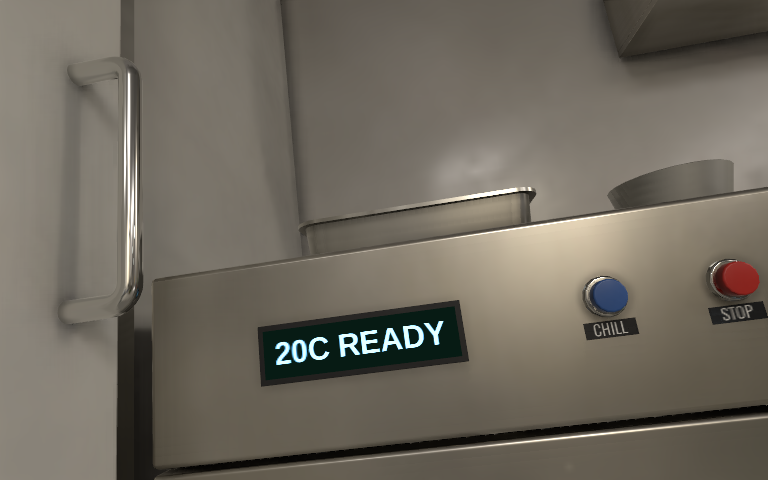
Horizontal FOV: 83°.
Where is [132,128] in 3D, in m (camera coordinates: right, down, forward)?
(-0.159, -0.070, 0.275)

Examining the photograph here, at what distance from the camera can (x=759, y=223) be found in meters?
0.293

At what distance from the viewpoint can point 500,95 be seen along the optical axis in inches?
40.95

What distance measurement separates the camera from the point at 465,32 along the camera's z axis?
108.6 cm

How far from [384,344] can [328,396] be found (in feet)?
0.175

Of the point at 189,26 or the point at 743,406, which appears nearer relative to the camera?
the point at 743,406

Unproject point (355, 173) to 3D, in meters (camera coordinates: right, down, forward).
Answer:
(-0.068, -0.160, 1.044)

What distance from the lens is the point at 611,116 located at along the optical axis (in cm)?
99.7

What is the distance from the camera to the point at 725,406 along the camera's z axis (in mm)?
274

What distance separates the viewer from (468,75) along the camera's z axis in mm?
1061

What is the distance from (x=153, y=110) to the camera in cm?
50.3

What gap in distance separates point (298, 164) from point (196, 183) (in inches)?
19.85

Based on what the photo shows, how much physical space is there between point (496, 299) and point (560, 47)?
96.2 centimetres

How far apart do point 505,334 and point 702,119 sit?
3.207 ft

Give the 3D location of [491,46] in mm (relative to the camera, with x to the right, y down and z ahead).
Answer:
(264, -476, 1069)

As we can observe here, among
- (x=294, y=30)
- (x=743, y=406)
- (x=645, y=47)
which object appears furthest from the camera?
(x=294, y=30)

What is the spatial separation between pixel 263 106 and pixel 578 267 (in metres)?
0.768

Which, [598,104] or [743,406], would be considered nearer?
[743,406]

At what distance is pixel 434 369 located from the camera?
299mm

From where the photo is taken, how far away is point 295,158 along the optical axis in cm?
107.1

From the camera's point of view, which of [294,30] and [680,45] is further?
[294,30]

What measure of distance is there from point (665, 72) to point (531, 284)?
3.217ft

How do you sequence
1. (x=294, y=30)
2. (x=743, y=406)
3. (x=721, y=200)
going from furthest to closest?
(x=294, y=30) → (x=721, y=200) → (x=743, y=406)
